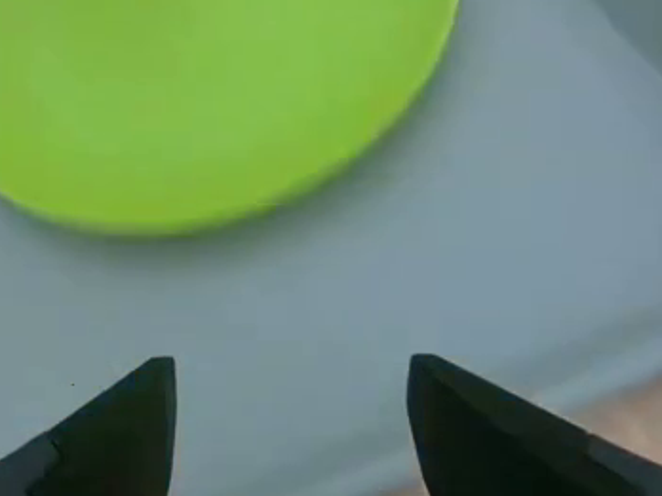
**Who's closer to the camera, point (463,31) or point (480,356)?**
Point (480,356).

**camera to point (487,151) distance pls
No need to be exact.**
0.26 meters.

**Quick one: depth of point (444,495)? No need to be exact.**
0.09 meters.

